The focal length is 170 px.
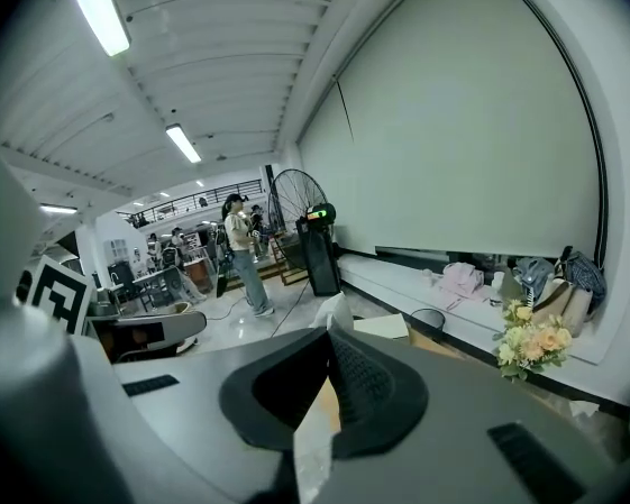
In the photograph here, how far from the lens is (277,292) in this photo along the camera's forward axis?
273.5cm

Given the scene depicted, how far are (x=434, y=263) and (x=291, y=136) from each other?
301.3 centimetres

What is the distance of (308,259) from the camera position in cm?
216.7

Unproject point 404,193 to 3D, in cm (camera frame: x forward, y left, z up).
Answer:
(116.0, -68.5, 45.5)

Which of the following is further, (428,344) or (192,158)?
(192,158)

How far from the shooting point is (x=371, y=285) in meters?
1.670

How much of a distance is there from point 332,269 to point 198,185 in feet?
16.873

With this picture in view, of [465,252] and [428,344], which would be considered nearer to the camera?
[428,344]

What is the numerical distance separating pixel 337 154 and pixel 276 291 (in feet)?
7.304

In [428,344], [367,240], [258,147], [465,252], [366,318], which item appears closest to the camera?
[428,344]

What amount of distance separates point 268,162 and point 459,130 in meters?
4.042

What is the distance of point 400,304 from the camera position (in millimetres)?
1303

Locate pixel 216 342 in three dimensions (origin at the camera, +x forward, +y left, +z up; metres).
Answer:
(1.652, 1.119, -1.004)

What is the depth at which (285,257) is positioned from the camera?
3040 mm

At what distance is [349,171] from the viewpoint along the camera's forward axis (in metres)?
1.741

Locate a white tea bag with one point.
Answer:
(309,449)

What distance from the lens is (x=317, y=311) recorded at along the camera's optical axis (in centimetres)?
189.0

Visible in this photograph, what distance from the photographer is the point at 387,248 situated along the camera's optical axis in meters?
1.600
